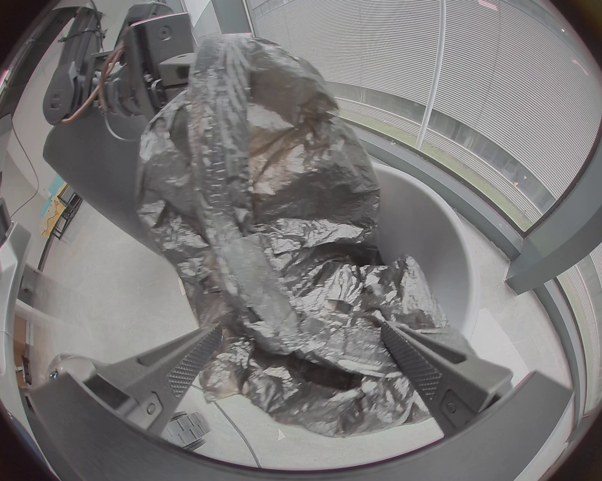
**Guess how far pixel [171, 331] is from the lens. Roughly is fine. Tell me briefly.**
Along the camera's viewing axis, pixel [171, 331] is 33 centimeters out.

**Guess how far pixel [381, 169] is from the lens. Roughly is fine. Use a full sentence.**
Relative to the camera, pixel [381, 169] sits at a depth of 17 centimeters.

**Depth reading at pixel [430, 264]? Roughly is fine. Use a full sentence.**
From the viewpoint of this photo, pixel [430, 264] is 15 centimeters away.

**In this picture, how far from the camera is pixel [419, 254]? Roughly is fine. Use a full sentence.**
In this image, the depth of pixel [419, 254] is roughly 17 centimeters.

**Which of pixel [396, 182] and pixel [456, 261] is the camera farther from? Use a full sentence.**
Checking pixel [396, 182] against pixel [456, 261], the farther from the camera turns out to be pixel [396, 182].

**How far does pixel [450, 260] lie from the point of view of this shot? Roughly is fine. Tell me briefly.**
The camera's distance to pixel [450, 260] comes out to 12 centimeters.

